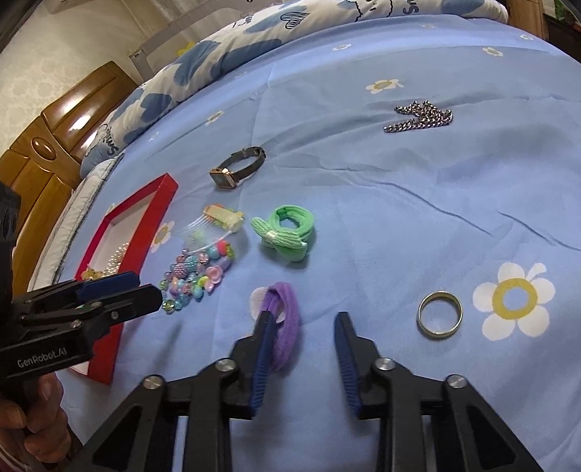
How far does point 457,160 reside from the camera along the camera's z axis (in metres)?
0.15

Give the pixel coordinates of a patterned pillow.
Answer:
(297,16)

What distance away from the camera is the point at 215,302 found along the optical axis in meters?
0.17

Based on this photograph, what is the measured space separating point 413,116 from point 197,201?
0.834 feet

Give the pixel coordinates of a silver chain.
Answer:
[423, 116]

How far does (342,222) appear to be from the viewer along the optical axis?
163 millimetres

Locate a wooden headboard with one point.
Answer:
(57, 132)

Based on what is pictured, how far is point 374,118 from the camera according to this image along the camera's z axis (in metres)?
0.23

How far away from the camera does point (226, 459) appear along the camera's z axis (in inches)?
1.62

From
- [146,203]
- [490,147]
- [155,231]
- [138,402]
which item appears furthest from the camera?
[146,203]

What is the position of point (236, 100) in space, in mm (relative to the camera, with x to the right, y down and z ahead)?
(-116, -286, 456)

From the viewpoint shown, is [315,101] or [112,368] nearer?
[112,368]

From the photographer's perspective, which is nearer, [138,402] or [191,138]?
[138,402]

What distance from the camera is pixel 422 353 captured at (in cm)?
9.3

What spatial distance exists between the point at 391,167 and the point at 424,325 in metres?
0.12

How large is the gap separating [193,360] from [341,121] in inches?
10.34

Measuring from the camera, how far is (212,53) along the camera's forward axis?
673mm

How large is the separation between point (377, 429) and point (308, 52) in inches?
27.88

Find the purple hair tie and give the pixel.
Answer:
[286, 325]

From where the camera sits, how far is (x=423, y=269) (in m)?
0.12

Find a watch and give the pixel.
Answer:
[237,166]

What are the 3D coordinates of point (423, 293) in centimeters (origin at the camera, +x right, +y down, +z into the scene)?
(6.8, 2.9, 11.0)

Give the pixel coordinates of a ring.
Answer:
(439, 314)
